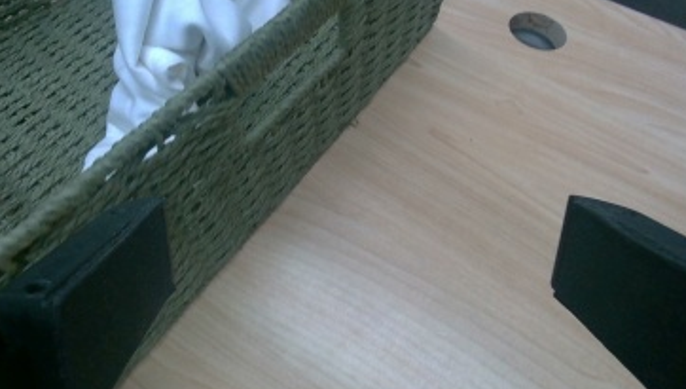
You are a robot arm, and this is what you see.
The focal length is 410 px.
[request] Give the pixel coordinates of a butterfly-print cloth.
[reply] I can't spot any butterfly-print cloth.
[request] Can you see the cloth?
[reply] yes
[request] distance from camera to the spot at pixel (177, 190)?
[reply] The camera depth at the spot at pixel (177, 190) is 15.9 cm.
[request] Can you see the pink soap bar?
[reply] no
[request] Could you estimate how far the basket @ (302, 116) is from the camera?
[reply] The basket @ (302, 116) appears at a camera distance of 21.9 cm.
